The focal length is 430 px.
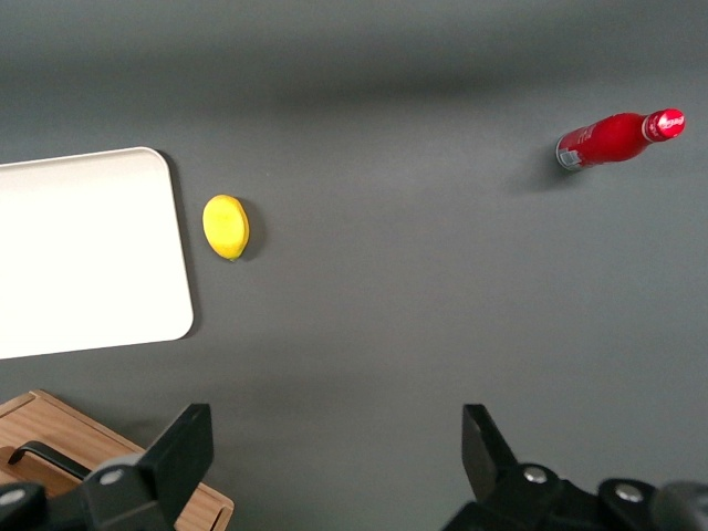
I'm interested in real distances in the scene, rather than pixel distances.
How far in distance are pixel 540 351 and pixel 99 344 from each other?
0.643 meters

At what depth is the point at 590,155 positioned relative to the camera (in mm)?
499

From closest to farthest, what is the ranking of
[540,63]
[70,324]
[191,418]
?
[191,418] → [540,63] → [70,324]

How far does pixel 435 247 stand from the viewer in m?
0.602

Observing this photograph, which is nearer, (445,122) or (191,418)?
(191,418)

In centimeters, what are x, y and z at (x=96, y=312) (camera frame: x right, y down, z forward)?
(-37.8, 6.7, 61.0)

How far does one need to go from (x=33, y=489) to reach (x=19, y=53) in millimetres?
700

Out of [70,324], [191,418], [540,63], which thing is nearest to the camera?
[191,418]

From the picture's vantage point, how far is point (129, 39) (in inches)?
22.44

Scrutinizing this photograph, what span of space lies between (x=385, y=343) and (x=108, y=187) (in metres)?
0.447

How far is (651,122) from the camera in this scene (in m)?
0.404

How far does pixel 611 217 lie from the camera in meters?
0.597

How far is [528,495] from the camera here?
0.088 meters

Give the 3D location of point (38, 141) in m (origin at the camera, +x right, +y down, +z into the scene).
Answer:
(-0.445, -0.173, 0.585)

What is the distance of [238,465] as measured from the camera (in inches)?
25.21

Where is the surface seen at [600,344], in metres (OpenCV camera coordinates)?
(0.352, 0.115, 0.618)

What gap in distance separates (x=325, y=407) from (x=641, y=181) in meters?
0.553

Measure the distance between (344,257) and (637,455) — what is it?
53.5 cm

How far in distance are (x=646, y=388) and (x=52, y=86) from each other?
0.948 metres

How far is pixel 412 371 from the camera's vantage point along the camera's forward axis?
2.044ft

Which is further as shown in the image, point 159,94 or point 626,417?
point 626,417

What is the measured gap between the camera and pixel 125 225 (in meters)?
0.596

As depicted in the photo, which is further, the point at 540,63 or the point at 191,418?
the point at 540,63
